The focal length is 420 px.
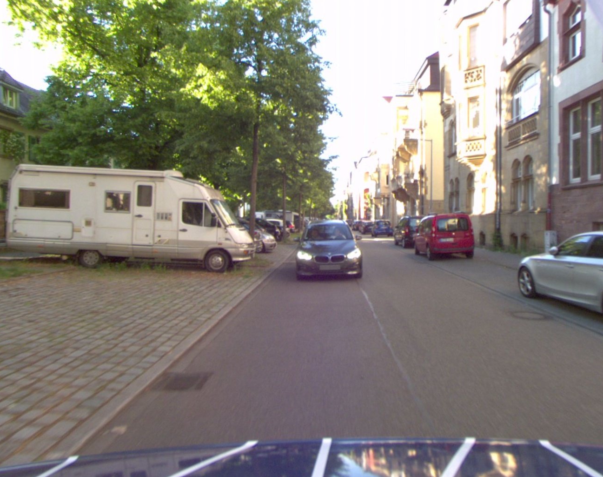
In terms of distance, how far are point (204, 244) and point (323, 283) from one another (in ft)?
11.8

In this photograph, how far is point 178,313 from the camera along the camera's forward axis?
25.5 feet

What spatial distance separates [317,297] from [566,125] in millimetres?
10375

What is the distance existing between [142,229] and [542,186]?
44.0ft

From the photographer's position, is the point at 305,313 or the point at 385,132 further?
the point at 385,132

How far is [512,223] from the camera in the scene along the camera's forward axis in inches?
670

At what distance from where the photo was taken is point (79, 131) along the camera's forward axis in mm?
17865

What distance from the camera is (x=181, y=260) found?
12.3 metres

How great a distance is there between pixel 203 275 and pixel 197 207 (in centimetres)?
276

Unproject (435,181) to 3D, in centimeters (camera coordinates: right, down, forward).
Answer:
(1086, -456, 3318)

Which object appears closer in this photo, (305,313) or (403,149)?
(305,313)

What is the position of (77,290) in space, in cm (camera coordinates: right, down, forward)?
(-492, 113, 977)

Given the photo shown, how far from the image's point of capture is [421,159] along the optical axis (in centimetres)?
3346

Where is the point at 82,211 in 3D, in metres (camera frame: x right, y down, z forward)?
(-6.08, -0.77, 12.30)

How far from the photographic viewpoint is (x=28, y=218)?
40.5ft

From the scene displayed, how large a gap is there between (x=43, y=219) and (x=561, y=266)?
12848 mm

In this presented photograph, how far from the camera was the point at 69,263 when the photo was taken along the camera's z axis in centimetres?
1382

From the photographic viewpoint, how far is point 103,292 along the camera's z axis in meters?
9.62

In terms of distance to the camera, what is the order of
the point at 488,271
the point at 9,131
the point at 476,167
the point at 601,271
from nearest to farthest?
the point at 601,271
the point at 488,271
the point at 476,167
the point at 9,131

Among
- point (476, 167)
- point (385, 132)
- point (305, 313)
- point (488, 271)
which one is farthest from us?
point (385, 132)

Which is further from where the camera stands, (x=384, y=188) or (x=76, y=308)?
(x=384, y=188)

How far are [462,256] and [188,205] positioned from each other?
1156 centimetres

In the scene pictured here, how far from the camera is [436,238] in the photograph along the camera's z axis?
15928 mm
